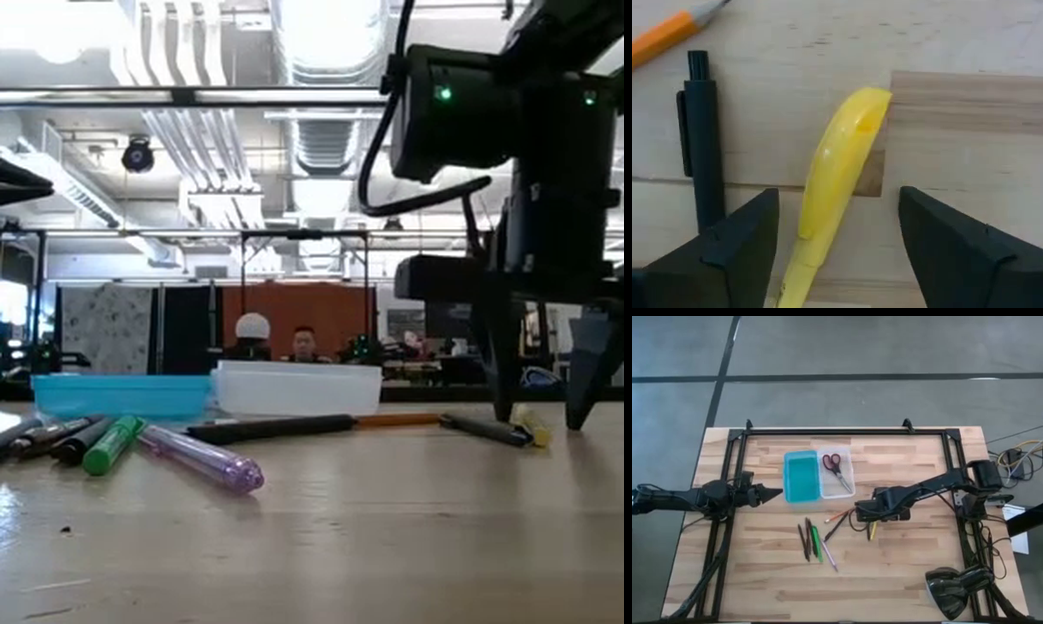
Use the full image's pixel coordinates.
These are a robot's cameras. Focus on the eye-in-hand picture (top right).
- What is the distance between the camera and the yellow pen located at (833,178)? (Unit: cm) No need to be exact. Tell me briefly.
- In this image, the depth of the yellow pen located at (833,178) is roughly 9 centimeters.
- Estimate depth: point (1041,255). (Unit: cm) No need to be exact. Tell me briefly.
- From the viewpoint of this photo, point (1041,255) is 7 centimeters away.
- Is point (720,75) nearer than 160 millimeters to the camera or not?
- Yep
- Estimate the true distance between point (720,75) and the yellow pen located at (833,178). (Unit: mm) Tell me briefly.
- Measured in 3D, the distance from point (720,75) to the yellow pen located at (833,178) is 50 millimeters.
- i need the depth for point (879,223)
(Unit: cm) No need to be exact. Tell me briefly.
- The z-distance from the camera to point (879,223) is 11 centimeters.
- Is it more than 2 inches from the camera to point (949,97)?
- Yep
